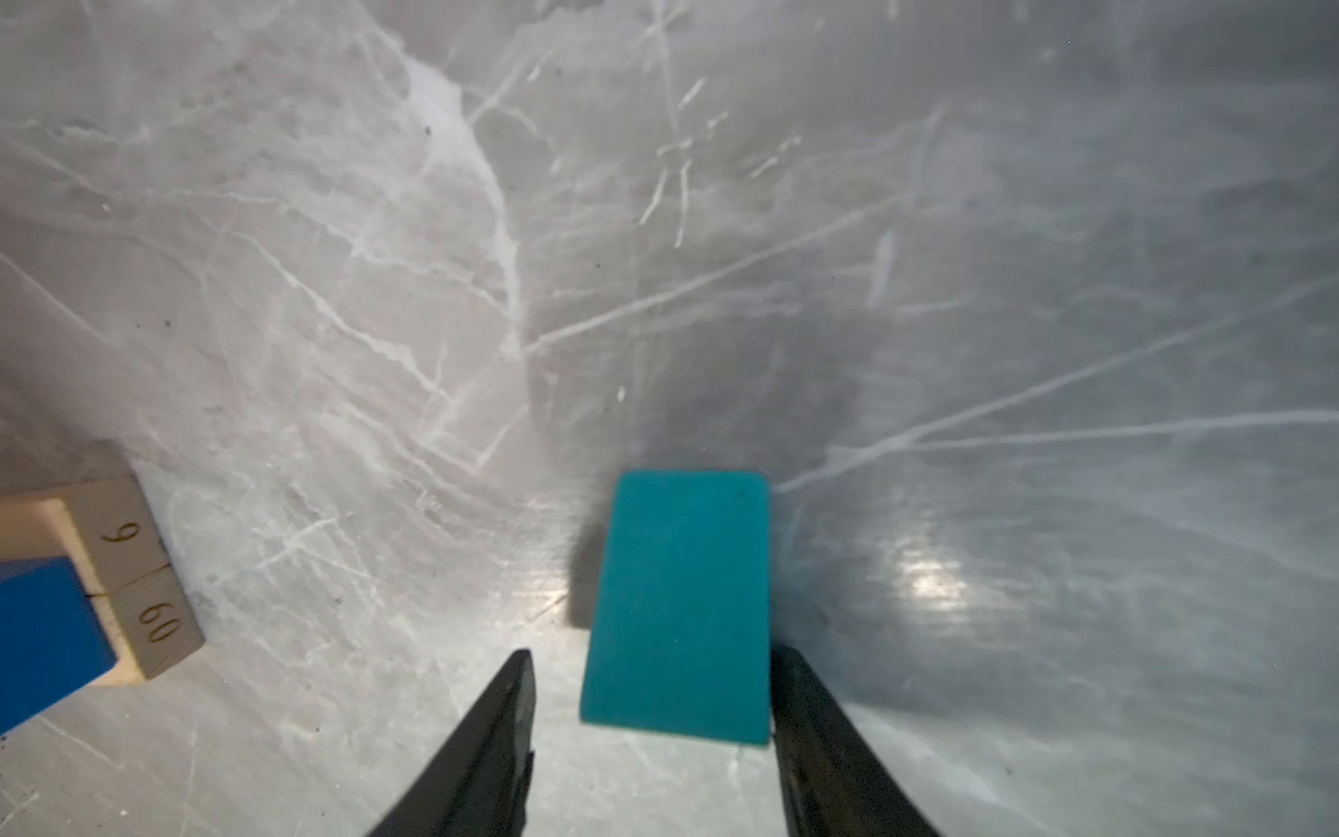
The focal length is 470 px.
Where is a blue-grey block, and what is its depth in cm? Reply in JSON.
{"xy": [681, 635], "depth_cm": 7.9}
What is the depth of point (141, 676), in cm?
12.3
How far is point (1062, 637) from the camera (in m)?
0.08
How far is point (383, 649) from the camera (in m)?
0.12
